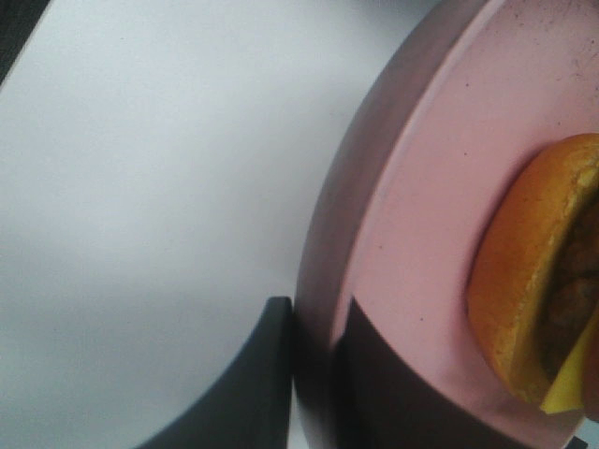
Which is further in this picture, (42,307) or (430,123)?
(42,307)

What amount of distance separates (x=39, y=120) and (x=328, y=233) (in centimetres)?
15.1

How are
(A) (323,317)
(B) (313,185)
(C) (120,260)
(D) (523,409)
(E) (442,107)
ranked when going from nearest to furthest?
(A) (323,317), (E) (442,107), (D) (523,409), (C) (120,260), (B) (313,185)

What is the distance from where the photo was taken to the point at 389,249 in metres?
0.133

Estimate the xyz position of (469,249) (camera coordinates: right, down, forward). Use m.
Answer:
(0.056, 0.014, 0.155)

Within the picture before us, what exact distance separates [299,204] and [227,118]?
0.198ft

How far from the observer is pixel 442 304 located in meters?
0.153

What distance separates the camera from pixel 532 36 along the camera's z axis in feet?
0.420

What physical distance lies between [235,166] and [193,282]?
0.200 feet

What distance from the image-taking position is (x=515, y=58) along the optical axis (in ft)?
0.425

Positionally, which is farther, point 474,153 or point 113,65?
point 113,65

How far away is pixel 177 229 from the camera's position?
8.76 inches

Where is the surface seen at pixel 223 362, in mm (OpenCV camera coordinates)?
(-41, 82, 248)

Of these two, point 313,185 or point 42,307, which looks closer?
point 42,307

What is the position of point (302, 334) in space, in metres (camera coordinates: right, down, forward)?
(0.001, 0.027, 0.100)

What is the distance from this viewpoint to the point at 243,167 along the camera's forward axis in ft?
0.773

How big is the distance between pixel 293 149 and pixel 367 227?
168 millimetres

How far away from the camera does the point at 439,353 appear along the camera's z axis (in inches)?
6.10

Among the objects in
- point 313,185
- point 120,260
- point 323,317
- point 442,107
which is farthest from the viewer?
point 313,185

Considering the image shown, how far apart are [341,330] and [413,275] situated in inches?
2.29

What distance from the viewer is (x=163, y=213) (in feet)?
0.716

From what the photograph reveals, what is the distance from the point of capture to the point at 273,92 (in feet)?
0.782
